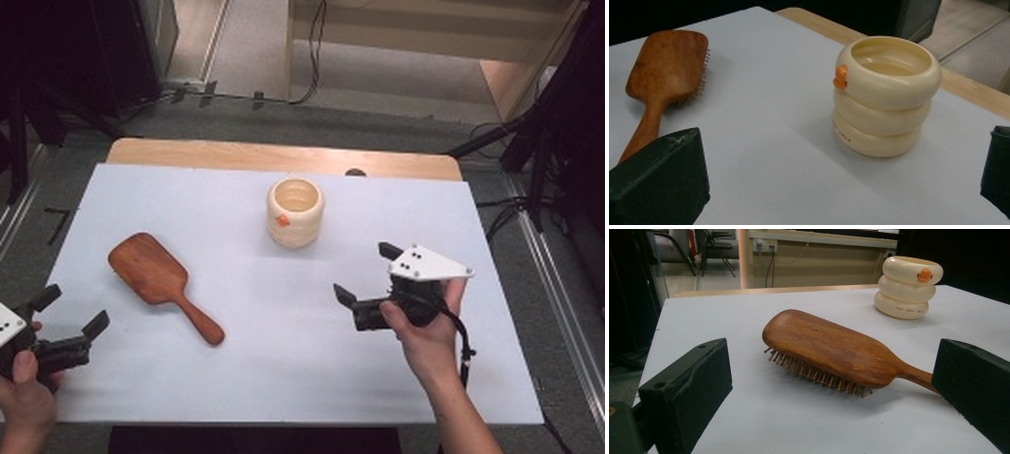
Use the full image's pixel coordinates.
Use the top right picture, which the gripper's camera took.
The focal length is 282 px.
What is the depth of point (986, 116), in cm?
37.4
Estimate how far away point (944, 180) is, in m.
0.292
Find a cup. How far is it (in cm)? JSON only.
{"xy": [884, 97], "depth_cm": 24.8}
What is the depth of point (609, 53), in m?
0.435
